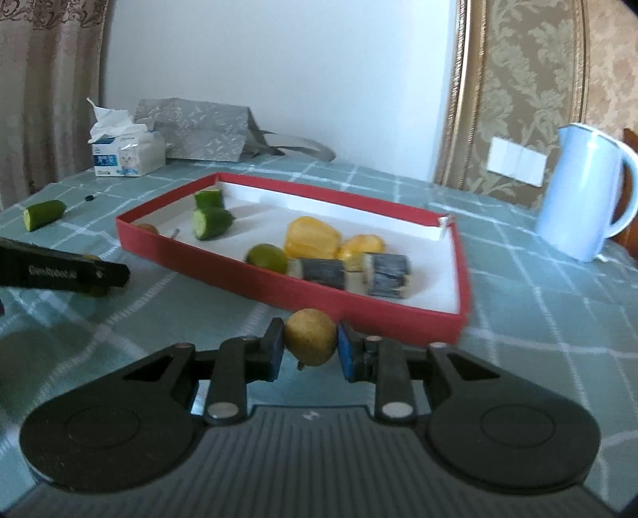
Operator: How far away does the small yellow-brown fruit at [310, 343] sit from the point where this was shot, in millimetres? Just the number.
Robot: 119
Operator: Camera distance of pixel [80, 327], in millimetres? Just the number.
Robot: 162
Operator: How far is the green fruit at [266, 258] from me, looking through this camera, in millimetres? Just the number.
Robot: 218
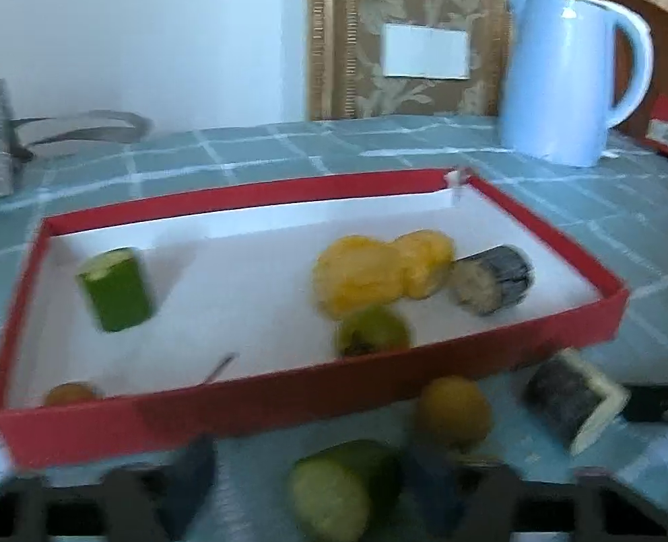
Operator: How far away does the dark-skinned chunk at [572, 399] sit from the point where this was shot, in millimetres? Just the number.
Robot: 180
Operator: Camera distance of the small yellow-brown fruit at [454, 412], in millimetres? Just the number.
Robot: 180
Operator: How far is the red tray at [194, 412] from me, looking through this camera, in millimetres? Just the number.
Robot: 172
